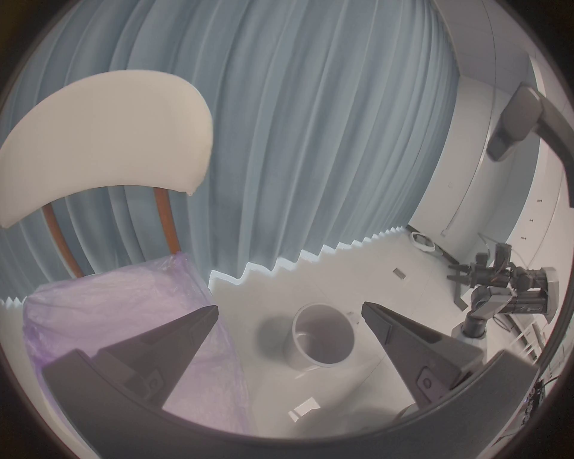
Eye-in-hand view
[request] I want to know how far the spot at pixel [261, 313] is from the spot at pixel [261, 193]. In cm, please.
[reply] 55.7 centimetres
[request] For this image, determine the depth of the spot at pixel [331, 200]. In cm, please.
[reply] 88.1 centimetres
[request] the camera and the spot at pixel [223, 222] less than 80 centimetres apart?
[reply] yep
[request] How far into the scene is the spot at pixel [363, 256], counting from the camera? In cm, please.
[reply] 124.7 centimetres
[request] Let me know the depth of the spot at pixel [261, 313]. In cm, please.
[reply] 67.2 centimetres
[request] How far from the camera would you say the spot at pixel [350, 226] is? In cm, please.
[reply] 120.7 centimetres
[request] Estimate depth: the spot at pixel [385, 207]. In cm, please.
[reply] 132.9 centimetres
